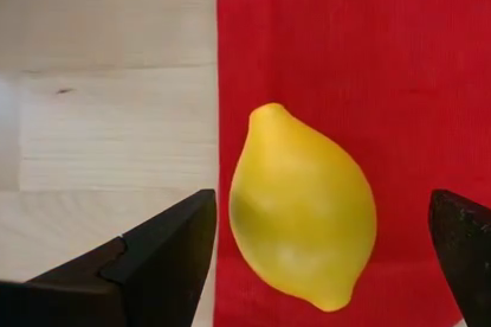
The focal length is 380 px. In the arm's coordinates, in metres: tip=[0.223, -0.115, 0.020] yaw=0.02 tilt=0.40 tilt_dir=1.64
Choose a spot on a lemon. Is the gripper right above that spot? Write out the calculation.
Lemon: at (302, 209)
Where the gripper would land: (314, 202)
Error right in the picture ≈ -0.004 m
Error up in the picture ≈ -0.001 m
Picture right, in the arm's axes = (cos(yaw), sin(yaw)) = (cos(0.02), sin(0.02)) = (1.000, 0.020)
Picture up, in the arm's axes = (-sin(yaw), cos(yaw)) = (-0.020, 1.000)
Move = error right × picture right + error up × picture up = -0.004 × (1.000, 0.020) + (-0.001) × (-0.020, 1.000) = (-0.004, -0.001) m
Goal = tip + move = (0.223, -0.115) + (-0.004, -0.001) = (0.219, -0.116) m
Length of the move = √((-0.004)² + (-0.001)²) = 0.004 m
Lined up (within 0.02 m)? 0.004 < 0.02, so yes
